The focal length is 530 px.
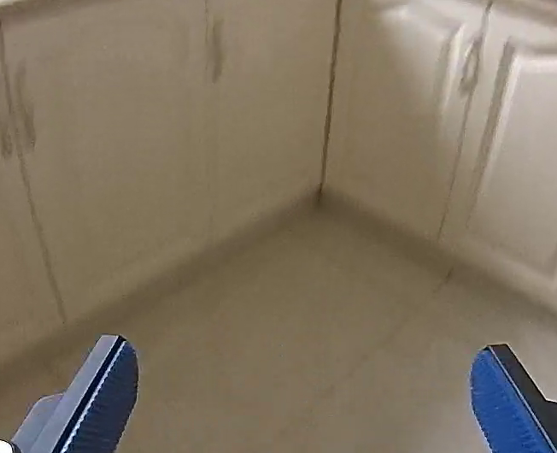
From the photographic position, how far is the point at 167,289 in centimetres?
144.4

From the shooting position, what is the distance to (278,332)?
1363 millimetres

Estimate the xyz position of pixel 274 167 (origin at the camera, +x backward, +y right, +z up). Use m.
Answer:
(-1.485, -0.011, 0.157)

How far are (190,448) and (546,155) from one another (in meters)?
0.99

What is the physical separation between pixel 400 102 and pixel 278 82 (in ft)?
1.00

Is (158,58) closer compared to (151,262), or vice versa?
(158,58)

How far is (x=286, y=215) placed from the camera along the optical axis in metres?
1.73

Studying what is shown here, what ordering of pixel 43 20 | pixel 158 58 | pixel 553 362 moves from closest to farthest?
pixel 43 20
pixel 158 58
pixel 553 362

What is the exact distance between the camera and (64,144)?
96.3 cm

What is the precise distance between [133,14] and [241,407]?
0.84m

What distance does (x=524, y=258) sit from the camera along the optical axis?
126.5cm

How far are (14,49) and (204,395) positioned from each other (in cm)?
81.9

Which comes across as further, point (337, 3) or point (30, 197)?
point (337, 3)

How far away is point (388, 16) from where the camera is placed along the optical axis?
1.24 meters

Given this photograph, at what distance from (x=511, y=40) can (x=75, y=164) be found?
92.6 centimetres

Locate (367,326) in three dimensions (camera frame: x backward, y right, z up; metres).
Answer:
(-1.398, 0.229, -0.258)

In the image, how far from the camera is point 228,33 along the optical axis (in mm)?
1127

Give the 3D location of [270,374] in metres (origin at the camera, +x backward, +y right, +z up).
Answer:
(-1.258, -0.020, -0.345)

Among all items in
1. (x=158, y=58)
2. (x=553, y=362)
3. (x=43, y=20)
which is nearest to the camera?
(x=43, y=20)

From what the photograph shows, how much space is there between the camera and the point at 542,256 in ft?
4.01

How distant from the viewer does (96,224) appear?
1124 mm

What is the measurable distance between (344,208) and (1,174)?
3.575ft
